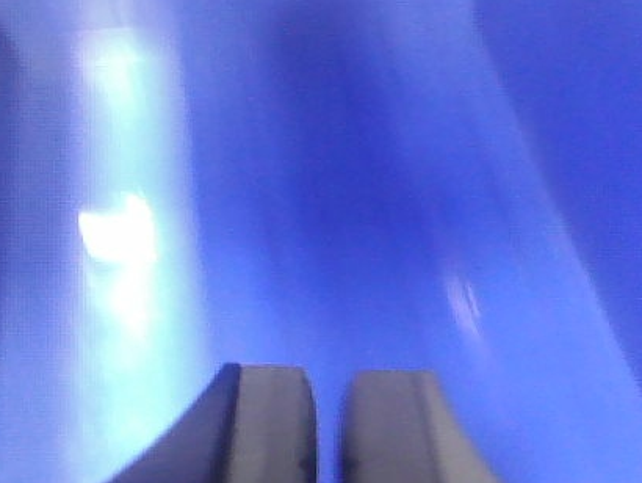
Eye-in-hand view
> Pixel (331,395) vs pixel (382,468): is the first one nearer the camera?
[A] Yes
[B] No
[B] No
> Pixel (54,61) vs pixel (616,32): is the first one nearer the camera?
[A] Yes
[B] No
[B] No
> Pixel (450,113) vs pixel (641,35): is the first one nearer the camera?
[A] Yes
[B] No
[B] No
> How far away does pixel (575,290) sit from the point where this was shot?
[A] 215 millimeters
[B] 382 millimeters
[B] 382 millimeters
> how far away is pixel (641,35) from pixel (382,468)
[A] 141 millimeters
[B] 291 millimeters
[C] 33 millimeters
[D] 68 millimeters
[B] 291 millimeters
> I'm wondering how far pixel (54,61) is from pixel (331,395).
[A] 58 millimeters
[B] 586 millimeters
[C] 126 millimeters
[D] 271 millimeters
[D] 271 millimeters
